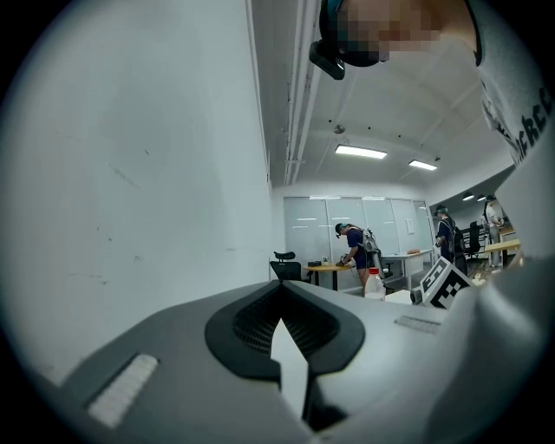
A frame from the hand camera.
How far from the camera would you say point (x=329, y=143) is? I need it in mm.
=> roughly 2155 mm
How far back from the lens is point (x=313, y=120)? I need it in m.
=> roughly 2.313 m
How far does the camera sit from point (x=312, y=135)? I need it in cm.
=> roughly 257.6 cm
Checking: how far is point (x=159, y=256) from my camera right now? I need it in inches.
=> roughly 5.3 in
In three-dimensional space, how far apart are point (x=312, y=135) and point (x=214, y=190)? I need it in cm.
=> roughly 306.0 cm
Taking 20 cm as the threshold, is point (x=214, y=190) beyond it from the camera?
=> yes
